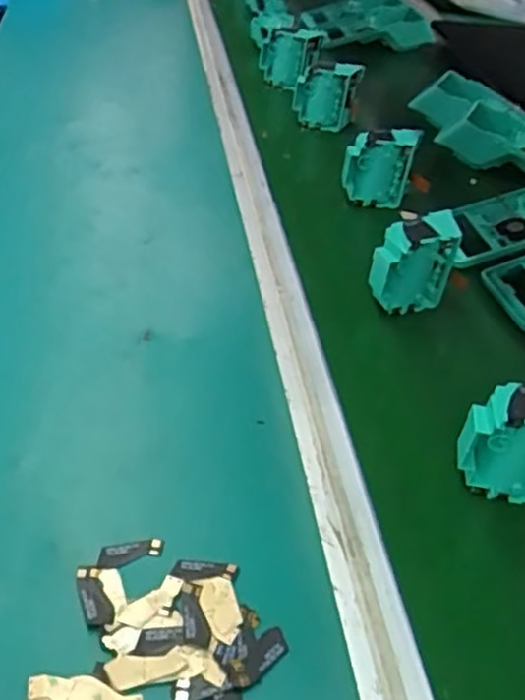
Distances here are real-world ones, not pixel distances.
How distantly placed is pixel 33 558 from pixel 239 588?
114 millimetres

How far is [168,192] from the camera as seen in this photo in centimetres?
68.4

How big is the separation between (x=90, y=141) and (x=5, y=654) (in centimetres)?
57.4

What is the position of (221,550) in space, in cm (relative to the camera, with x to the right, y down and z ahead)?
(-2.3, 11.3, 39.0)

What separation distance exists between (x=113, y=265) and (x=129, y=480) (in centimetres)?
21.9

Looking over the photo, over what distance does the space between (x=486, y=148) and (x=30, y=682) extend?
2.344ft

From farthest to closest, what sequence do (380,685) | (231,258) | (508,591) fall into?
(231,258) > (508,591) > (380,685)

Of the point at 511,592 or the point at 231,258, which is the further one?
the point at 231,258

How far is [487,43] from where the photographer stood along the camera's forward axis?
1.07 metres

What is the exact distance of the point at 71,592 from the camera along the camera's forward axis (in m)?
0.36

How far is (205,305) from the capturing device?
553 mm

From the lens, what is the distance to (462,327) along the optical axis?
0.57 m

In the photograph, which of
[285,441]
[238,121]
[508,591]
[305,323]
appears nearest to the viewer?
[508,591]

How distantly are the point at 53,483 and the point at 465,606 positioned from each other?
25.3cm

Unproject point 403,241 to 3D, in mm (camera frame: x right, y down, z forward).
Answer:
(110, -85, 525)

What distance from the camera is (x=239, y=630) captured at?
1.161ft

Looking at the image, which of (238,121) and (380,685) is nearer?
(380,685)

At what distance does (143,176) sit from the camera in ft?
2.30

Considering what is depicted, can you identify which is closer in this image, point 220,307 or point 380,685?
point 380,685

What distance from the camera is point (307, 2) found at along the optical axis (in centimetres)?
128.4

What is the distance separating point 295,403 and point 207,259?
0.610 ft

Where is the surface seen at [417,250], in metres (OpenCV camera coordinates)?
(0.123, -0.079, 0.533)

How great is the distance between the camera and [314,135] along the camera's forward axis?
0.85 meters
